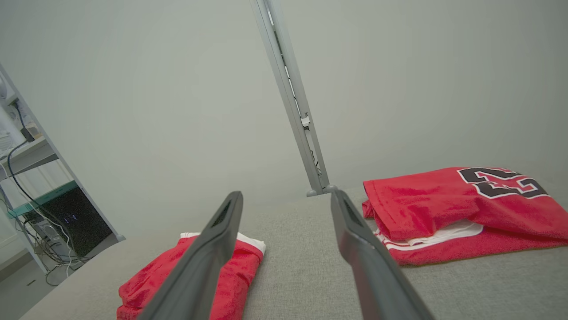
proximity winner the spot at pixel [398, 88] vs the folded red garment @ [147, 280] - The folded red garment @ [147, 280]
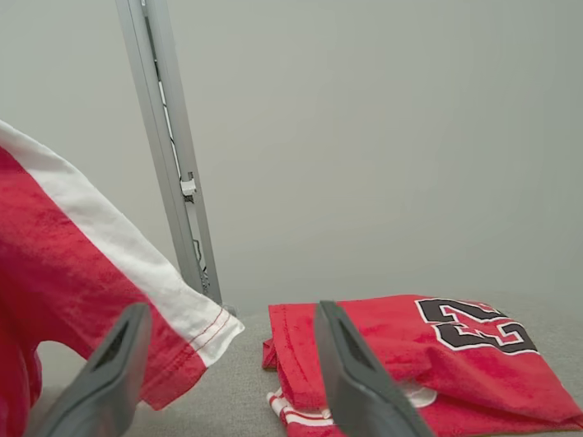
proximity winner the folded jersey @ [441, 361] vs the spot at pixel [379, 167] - The folded jersey @ [441, 361]
